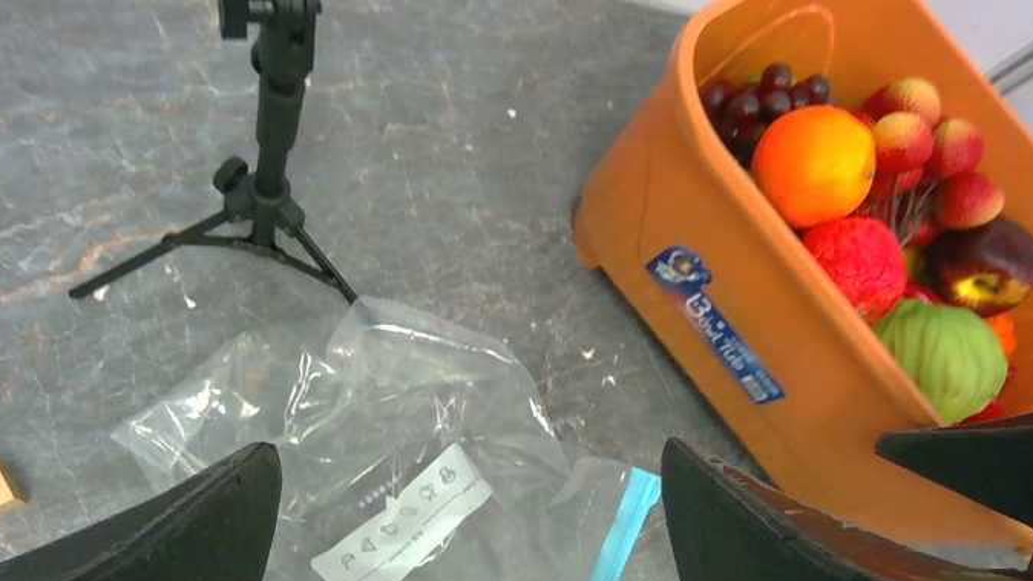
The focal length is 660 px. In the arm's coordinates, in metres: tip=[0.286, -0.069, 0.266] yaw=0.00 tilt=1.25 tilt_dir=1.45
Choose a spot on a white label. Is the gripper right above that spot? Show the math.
White label: at (364, 566)
Spot straight below the gripper: (319, 549)
Gap right in the picture ≈ 0.026 m
Gap up in the picture ≈ -0.009 m
Picture right, in the arm's axes = (cos(yaw), sin(yaw)) = (cos(0.00), sin(0.00)) = (1.000, 0.000)
Picture up, in the arm's axes = (-sin(yaw), cos(yaw)) = (0.000, 1.000)
Move = gap right * picture right + gap up * picture up = 0.026 * (1.000, 0.000) + (-0.009) * (0.000, 1.000) = (0.026, -0.009) m
Goal = tip + move = (0.286, -0.069) + (0.026, -0.009) = (0.312, -0.078) m
Length of the move = sqrt(0.026^2 + (-0.009)^2) = 0.028 m
Lined up (within 0.02 m)? 0.028 >= 0.02, so no
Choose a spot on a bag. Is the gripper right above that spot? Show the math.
Bag: at (459, 529)
Spot straight below the gripper: (319, 549)
Gap right in the picture ≈ 0.085 m
Gap up in the picture ≈ 0.014 m
Picture right, in the arm's axes = (cos(yaw), sin(yaw)) = (cos(0.00), sin(0.00)) = (1.000, 0.000)
Picture up, in the arm's axes = (-sin(yaw), cos(yaw)) = (0.000, 1.000)
Move = gap right * picture right + gap up * picture up = 0.085 * (1.000, 0.000) + 0.014 * (0.000, 1.000) = (0.085, 0.014) m
Goal = tip + move = (0.286, -0.069) + (0.085, 0.014) = (0.371, -0.055) m
Length of the move = sqrt(0.085^2 + 0.014^2) = 0.086 m
Lined up (within 0.02 m)? 0.086 >= 0.02, so no
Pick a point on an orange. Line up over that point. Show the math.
Orange: at (816, 152)
Spot straight below the gripper: (319, 549)
Gap right in the picture ≈ 0.261 m
Gap up in the picture ≈ 0.226 m
Picture right, in the arm's axes = (cos(yaw), sin(yaw)) = (cos(0.00), sin(0.00)) = (1.000, 0.000)
Picture up, in the arm's axes = (-sin(yaw), cos(yaw)) = (0.000, 1.000)
Move = gap right * picture right + gap up * picture up = 0.261 * (1.000, 0.000) + 0.226 * (0.000, 1.000) = (0.261, 0.226) m
Goal = tip + move = (0.286, -0.069) + (0.261, 0.226) = (0.547, 0.157) m
Length of the move = sqrt(0.261^2 + 0.226^2) = 0.345 m
Lined up before moving (within 0.02 m)? 0.345 >= 0.02, so no
